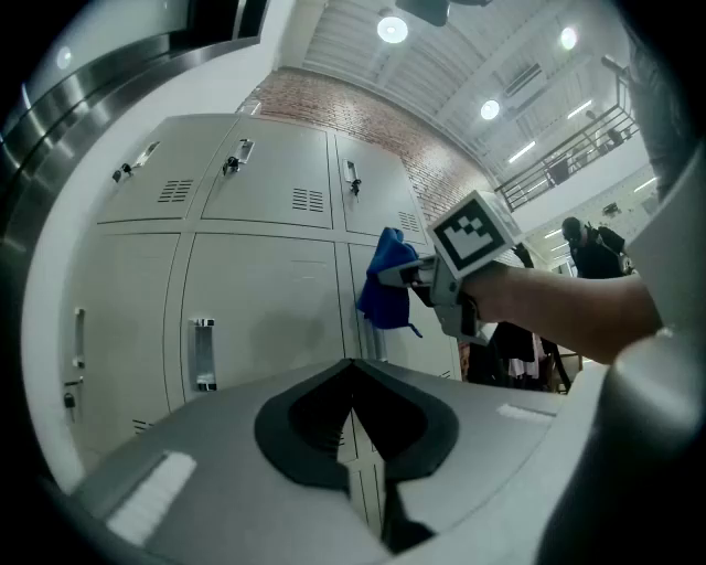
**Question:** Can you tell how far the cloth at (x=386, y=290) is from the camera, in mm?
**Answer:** 261

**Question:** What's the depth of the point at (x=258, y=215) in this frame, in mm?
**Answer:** 281

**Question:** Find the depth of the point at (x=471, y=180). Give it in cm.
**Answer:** 331.7

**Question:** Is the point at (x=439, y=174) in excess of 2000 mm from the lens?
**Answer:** yes

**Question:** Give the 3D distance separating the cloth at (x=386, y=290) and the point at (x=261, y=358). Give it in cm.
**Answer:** 21.6

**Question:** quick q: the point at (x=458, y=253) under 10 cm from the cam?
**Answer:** no

